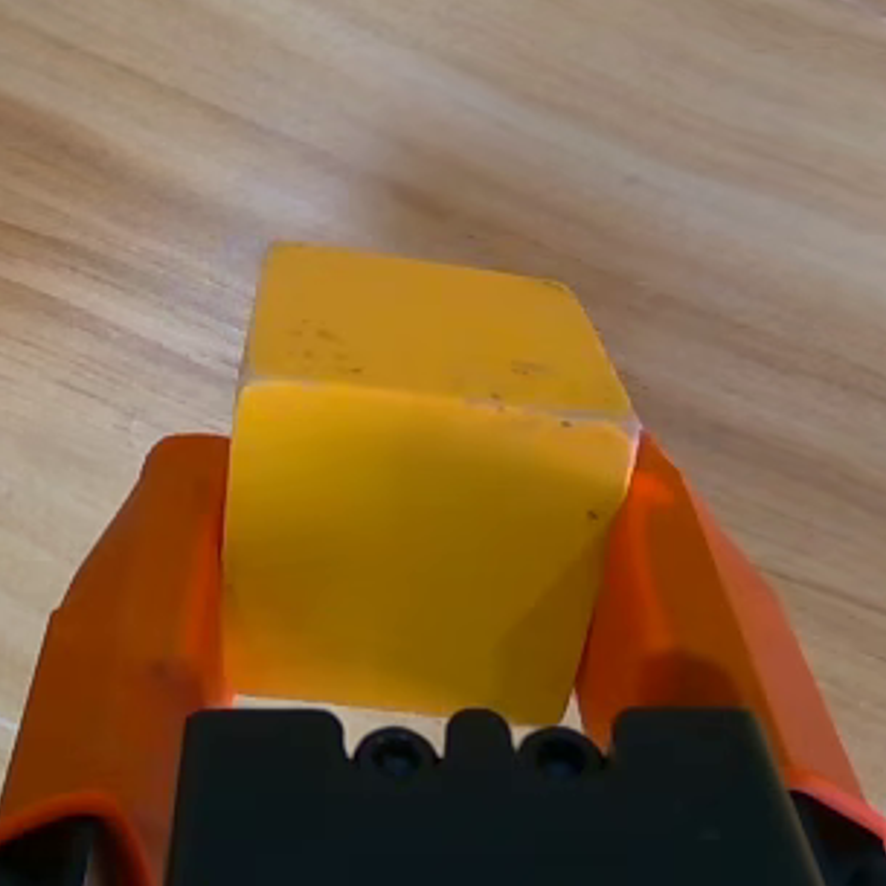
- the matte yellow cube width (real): 41 millimeters
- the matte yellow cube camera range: 118 millimeters
